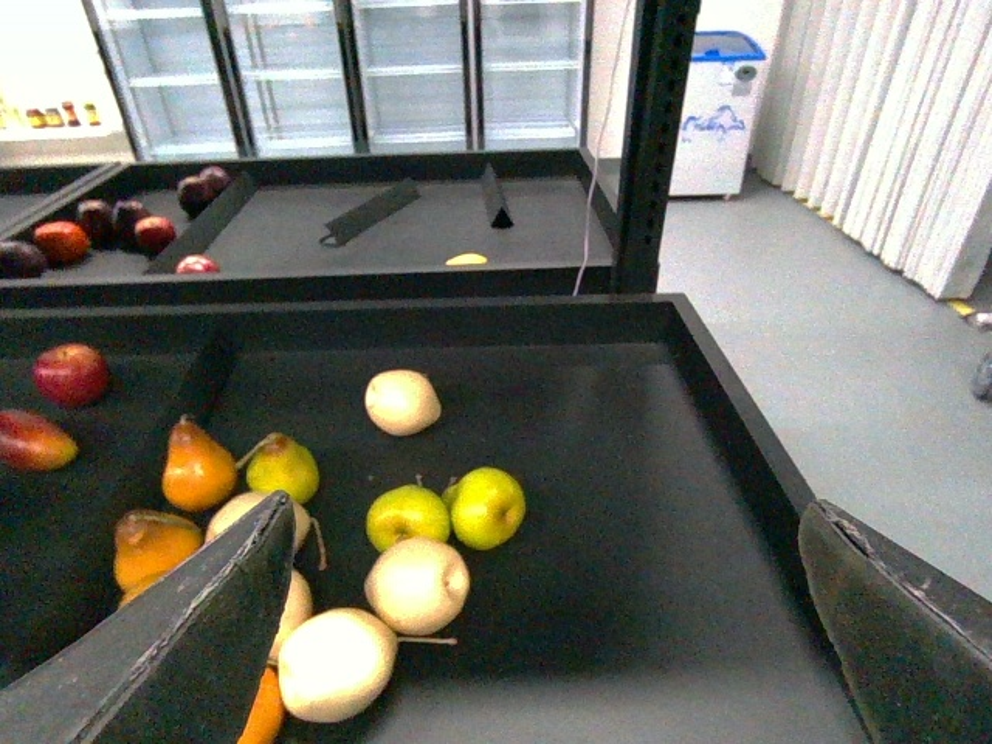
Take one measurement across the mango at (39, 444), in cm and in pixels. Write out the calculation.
Physical size ~ 6.3 cm
Endpoints: (39, 414), (39, 470)
Size in the image = 470 - 414 = 56 px
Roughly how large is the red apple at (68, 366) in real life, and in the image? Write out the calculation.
Physical size ~ 7.9 cm
Endpoints: (62, 346), (81, 405)
Size in the image = sqrt((81 - 62)**2 + (405 - 346)**2) = 62 px
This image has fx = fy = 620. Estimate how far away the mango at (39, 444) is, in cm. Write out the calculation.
Depth = focal length * physical size / size in the image = 620 * 6.3 / 56 = 69.8 cm
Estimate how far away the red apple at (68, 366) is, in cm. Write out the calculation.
Depth = focal length * physical size / size in the image = 620 * 7.9 / 62 = 79.0 cm
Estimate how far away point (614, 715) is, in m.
0.468
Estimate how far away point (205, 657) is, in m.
0.074
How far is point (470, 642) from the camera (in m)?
0.518
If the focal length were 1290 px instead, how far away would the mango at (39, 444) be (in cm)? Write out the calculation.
Depth = focal length * physical size / size in the image = 1290 * 6.3 / 56 = 145.1 cm
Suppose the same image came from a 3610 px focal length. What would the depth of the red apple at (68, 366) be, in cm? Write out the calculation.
Depth = focal length * physical size / size in the image = 3610 * 7.9 / 62 = 460.0 cm
